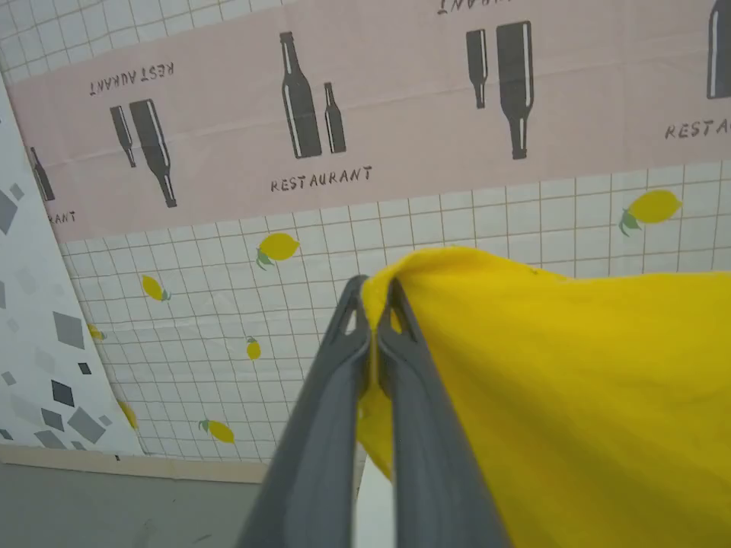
**How far off is the spot at pixel <624, 33> from whoever took this picture (inches)?**
19.0 in

**When you look at this photo, can you tell me which of the two, the spot at pixel <156, 269> or the spot at pixel <563, 37>, is positioned farther away from the camera that took it?**
the spot at pixel <156, 269>

**depth check: the spot at pixel <292, 265> vs the spot at pixel <27, 435>, which is farther**
the spot at pixel <27, 435>

